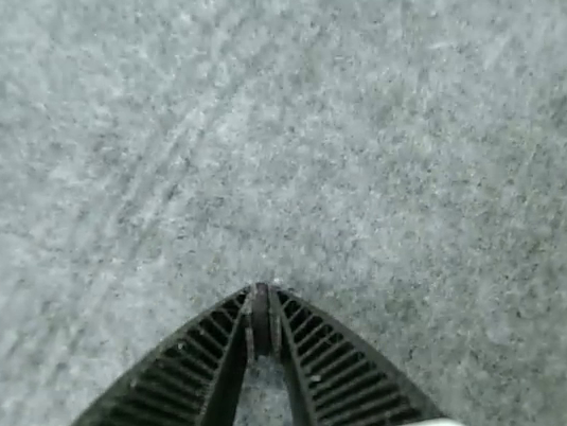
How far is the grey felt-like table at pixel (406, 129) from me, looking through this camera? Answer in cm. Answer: about 13 cm
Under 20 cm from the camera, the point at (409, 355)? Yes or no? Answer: yes
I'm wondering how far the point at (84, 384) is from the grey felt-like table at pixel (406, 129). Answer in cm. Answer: about 11 cm
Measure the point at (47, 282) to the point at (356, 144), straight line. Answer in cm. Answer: about 9 cm
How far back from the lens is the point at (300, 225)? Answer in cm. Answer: about 13 cm
